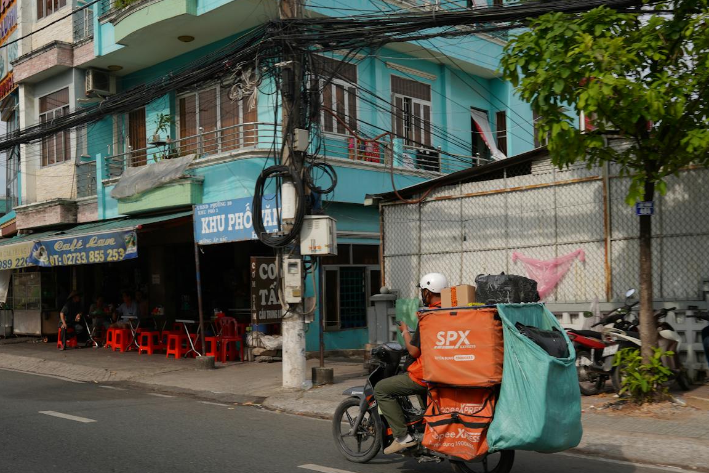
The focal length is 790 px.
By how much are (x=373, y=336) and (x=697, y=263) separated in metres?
5.73

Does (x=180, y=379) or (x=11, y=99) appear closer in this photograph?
(x=180, y=379)

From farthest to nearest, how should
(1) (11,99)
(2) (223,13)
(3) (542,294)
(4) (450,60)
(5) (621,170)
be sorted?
(1) (11,99) → (4) (450,60) → (2) (223,13) → (3) (542,294) → (5) (621,170)

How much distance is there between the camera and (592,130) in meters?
9.91

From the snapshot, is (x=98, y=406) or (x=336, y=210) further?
(x=336, y=210)

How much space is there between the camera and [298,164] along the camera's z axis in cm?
1187

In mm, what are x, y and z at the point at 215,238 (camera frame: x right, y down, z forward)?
(-2625, 48, 14991)

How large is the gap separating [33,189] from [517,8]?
1768 centimetres

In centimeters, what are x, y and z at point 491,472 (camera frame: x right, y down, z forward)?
(108, 186, 612)

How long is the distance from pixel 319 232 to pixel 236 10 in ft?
21.6

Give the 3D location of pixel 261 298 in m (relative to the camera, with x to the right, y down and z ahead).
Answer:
(-1.60, 1.08, 13.65)

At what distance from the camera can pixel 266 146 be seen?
16.4m

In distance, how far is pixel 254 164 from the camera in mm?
16134

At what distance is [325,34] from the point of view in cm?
1192

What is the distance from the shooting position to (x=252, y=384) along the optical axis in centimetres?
1296

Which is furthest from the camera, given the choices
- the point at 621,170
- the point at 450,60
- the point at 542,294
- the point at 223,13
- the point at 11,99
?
the point at 11,99

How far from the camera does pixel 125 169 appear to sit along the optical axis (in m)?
19.9

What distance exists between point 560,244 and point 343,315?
685 cm

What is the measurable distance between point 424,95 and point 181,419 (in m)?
12.3

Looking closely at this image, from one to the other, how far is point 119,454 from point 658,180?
21.5ft

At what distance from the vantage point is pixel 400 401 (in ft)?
22.1

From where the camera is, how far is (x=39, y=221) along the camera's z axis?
22533 millimetres

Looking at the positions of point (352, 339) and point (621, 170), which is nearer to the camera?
point (621, 170)
